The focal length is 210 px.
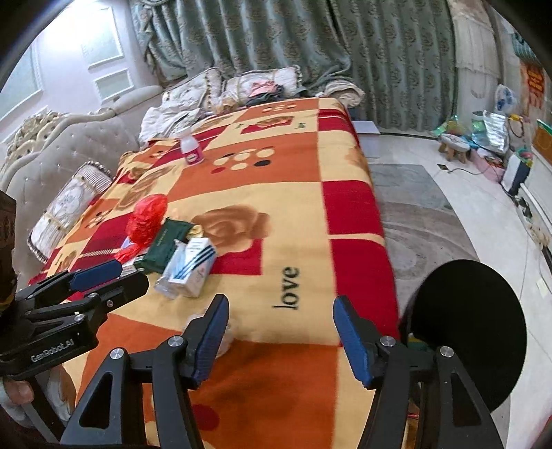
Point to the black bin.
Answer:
[473, 328]

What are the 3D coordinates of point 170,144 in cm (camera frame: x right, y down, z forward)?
(-62.5, -58.9, 103.3)

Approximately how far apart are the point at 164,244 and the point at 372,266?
0.273m

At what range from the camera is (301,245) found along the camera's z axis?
0.252m

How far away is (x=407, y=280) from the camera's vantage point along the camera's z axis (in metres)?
0.684

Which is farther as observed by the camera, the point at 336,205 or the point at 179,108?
the point at 179,108

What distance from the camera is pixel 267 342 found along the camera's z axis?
0.180 m

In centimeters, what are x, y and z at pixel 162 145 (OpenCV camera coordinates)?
(-67.5, -58.0, 101.4)

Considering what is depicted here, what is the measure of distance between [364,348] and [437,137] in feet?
7.207

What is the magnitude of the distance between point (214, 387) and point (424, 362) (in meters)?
0.174

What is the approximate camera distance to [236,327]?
0.648 feet

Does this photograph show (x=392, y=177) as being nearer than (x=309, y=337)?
No

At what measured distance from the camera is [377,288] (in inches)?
7.76

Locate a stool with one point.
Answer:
[455, 147]

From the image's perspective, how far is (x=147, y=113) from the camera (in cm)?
135.3

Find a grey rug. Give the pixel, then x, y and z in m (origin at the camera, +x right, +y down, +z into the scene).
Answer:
(414, 207), at (0.690, -0.189, 0.904)

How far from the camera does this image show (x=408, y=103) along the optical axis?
1393 millimetres

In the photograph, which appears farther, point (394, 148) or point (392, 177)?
point (394, 148)

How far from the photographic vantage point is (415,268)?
702 mm
